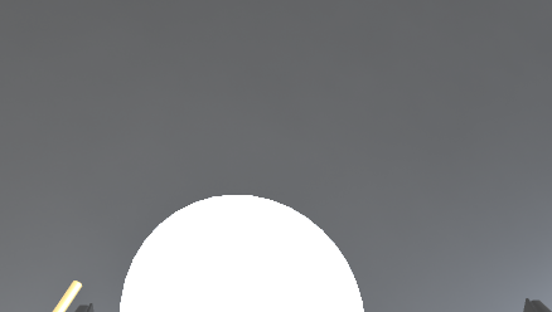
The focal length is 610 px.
Question: Which is at a greater distance from the camera, pixel [541, 63] or pixel [135, 179]? Answer in a sentence.
Answer: Pixel [541, 63] is the more distant one.

Question: quick q: pixel [114, 64] under 150 mm from the cam?
Answer: no

Question: Find the depth of pixel [397, 301]. A rough figure will do. Answer in a sentence.
Answer: Pixel [397, 301] sits about 238 mm away.

